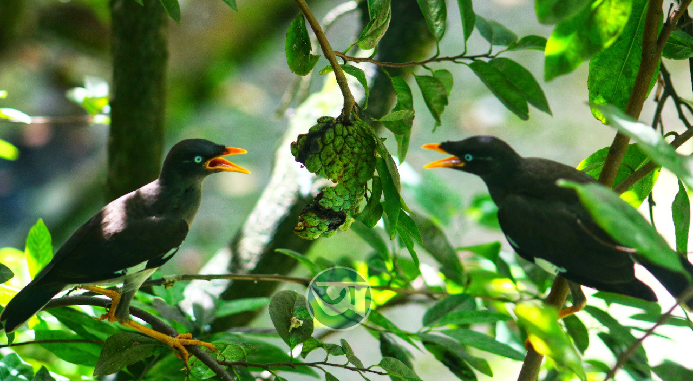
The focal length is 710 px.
Physically, the green leaf at x=625, y=224 is about 11.0 cm in length.
The green leaf at x=625, y=224 is at a depth of 48.7 cm.
